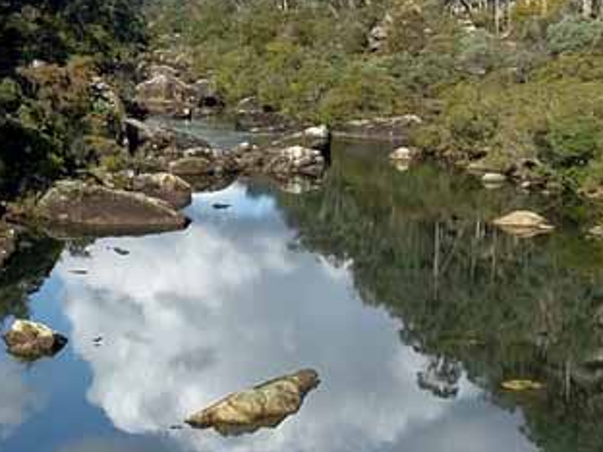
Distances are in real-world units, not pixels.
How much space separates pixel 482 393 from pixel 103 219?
91.1ft

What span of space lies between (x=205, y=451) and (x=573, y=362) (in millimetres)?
15280

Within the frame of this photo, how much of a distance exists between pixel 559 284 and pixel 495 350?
10.8 meters

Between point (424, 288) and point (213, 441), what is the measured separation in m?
24.1

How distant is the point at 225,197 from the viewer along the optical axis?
78.9m

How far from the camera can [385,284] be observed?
2303 inches

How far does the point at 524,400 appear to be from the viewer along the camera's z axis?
41112mm

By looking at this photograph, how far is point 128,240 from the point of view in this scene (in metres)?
64.0

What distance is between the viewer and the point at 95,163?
7559 cm

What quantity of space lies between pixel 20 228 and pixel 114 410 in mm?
25788

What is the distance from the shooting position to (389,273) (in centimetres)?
6096

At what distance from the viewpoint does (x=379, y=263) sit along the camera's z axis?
62.8 metres

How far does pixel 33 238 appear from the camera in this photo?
6123 centimetres

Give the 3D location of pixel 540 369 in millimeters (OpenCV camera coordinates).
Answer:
(6605, 4042, 44628)

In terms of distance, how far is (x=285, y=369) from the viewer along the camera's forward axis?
43092mm

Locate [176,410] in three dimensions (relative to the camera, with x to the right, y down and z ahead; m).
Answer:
(-2.98, 4.41, 37.17)

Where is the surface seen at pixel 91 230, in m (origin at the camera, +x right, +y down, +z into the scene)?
(-8.81, 0.20, 65.28)
